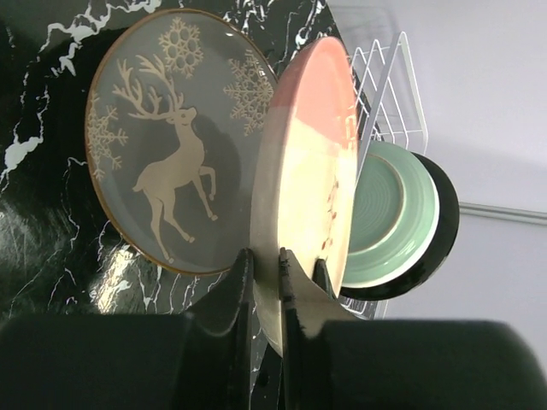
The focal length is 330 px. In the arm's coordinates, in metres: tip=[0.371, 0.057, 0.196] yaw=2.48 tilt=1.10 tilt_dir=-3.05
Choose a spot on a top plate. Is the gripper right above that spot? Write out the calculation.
Top plate: at (181, 93)
Going straight down, the gripper lands at: (115, 212)
Offset right in the picture ≈ 0.069 m
Offset up in the picture ≈ 0.083 m
Picture right, in the arm's axes = (cos(yaw), sin(yaw)) = (cos(2.48), sin(2.48)) = (-0.789, 0.614)
Picture up, in the arm's axes = (-sin(yaw), cos(yaw)) = (-0.614, -0.789)
Move = offset right * picture right + offset up * picture up = 0.069 * (-0.789, 0.614) + 0.083 * (-0.614, -0.789) = (-0.105, -0.023) m
Target = tip + move = (0.371, 0.057) + (-0.105, -0.023) = (0.266, 0.034) m
Distance to move = sqrt((-0.105)^2 + (-0.023)^2) = 0.107 m
Lined up (within 0.02 m)? 0.107 >= 0.02, so no
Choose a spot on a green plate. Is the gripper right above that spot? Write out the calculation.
Green plate: at (396, 205)
Going straight down, the gripper lands at: (115, 212)
Offset right in the picture ≈ 0.275 m
Offset up in the picture ≈ -0.025 m (measured in the arm's xy plane; from this camera angle, the point appears above the landing spot)
Picture right, in the arm's axes = (cos(yaw), sin(yaw)) = (cos(2.48), sin(2.48)) = (-0.789, 0.614)
Picture up, in the arm's axes = (-sin(yaw), cos(yaw)) = (-0.614, -0.789)
Move = offset right * picture right + offset up * picture up = 0.275 * (-0.789, 0.614) + (-0.025) * (-0.614, -0.789) = (-0.202, 0.189) m
Target = tip + move = (0.371, 0.057) + (-0.202, 0.189) = (0.169, 0.246) m
Distance to move = sqrt((-0.202)^2 + 0.189^2) = 0.277 m
Lined up (within 0.02 m)? 0.277 >= 0.02, so no
